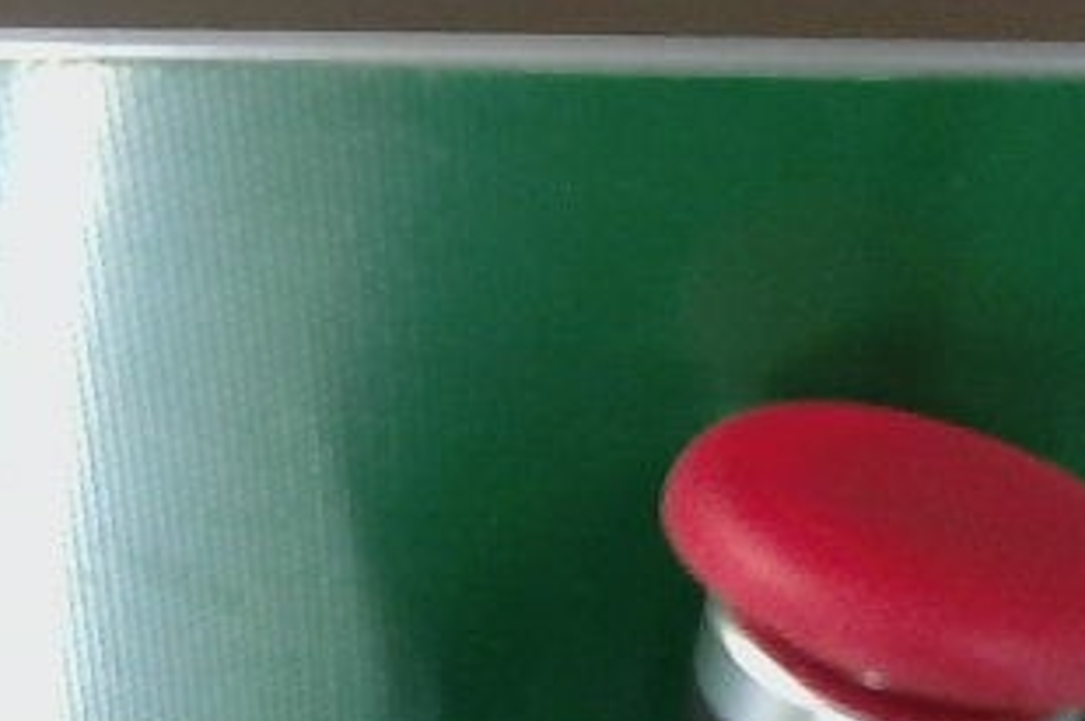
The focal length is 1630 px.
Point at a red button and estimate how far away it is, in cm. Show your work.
Location: (911, 558)
Edges: (855, 706), (988, 440)
Size in the image = sqrt((988 - 855)^2 + (706 - 440)^2) = 297 px
Real size ≈ 2.4 cm
Distance = focal length * real size / size in the image = 1630 * 2.4 / 297 = 13.2 cm
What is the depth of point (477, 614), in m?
0.142
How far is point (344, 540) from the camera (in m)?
0.140
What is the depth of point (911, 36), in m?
0.196
